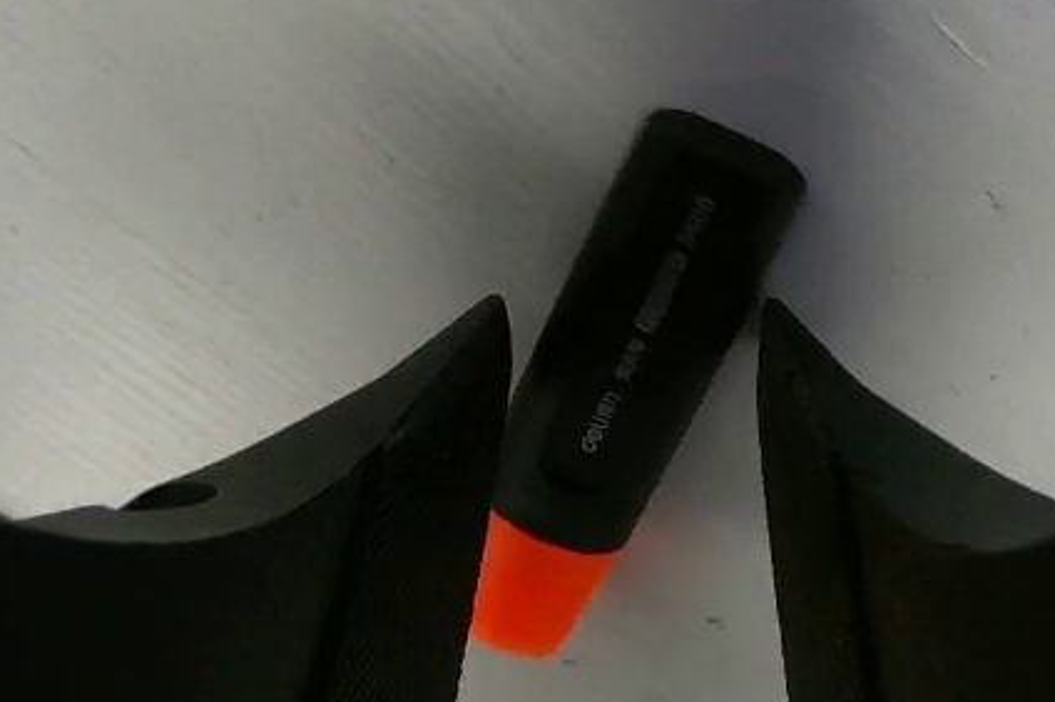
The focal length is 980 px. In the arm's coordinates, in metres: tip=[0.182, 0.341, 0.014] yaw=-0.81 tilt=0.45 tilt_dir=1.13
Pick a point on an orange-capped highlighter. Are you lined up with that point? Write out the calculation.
Orange-capped highlighter: pixel (690, 225)
Spot straight below the gripper: (631, 324)
Gap right in the picture ≈ 0.009 m
Gap up in the picture ≈ 0.020 m
Picture right, in the arm's axes = (cos(yaw), sin(yaw)) = (cos(-0.81), sin(-0.81)) = (0.689, -0.724)
Picture up, in the arm's axes = (-sin(yaw), cos(yaw)) = (0.724, 0.689)
Move = gap right × picture right + gap up × picture up = 0.009 × (0.689, -0.724) + 0.020 × (0.724, 0.689) = (0.021, 0.007) m
New position = tip + move = (0.182, 0.341) + (0.021, 0.007) = (0.203, 0.348) m
Distance to move = √(0.021² + 0.007²) = 0.022 m
Lined up (within 0.02 m)? 0.022 ≥ 0.02, so no
